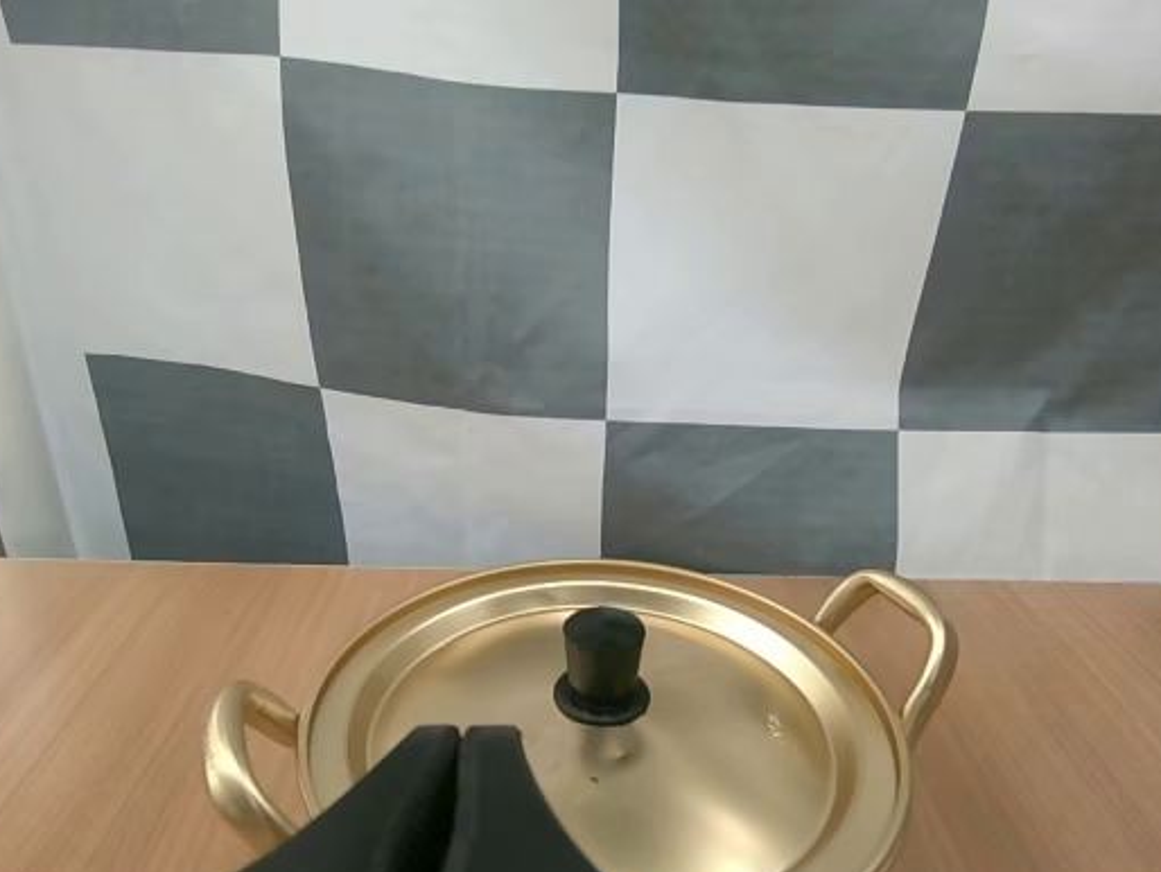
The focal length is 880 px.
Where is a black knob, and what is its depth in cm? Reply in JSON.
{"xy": [601, 690], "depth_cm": 24.3}
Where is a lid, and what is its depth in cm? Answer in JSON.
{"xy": [732, 780], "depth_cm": 23.2}
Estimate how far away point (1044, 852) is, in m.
0.302
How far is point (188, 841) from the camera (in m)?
0.300
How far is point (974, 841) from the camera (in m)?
0.307
